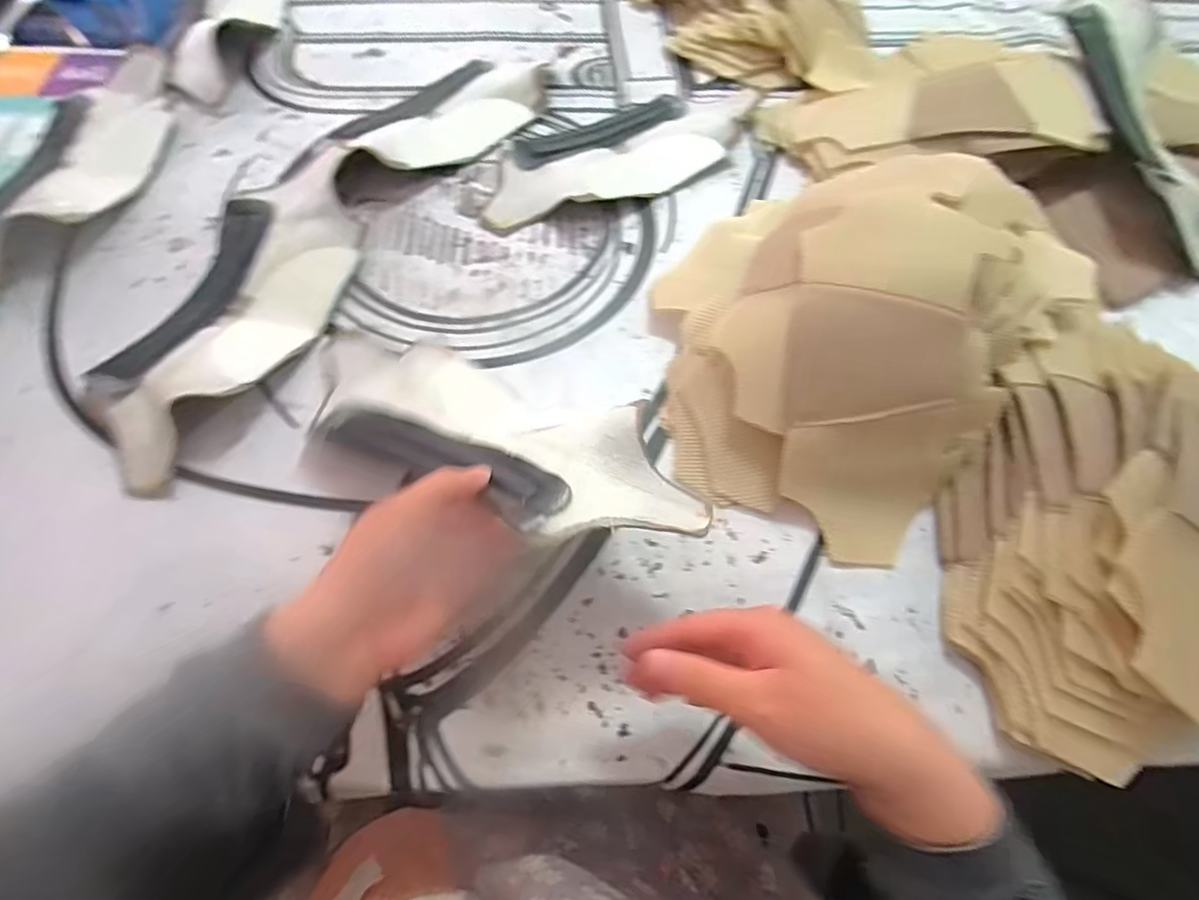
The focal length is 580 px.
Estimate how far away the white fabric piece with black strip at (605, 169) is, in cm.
62.8
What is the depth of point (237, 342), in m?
0.47
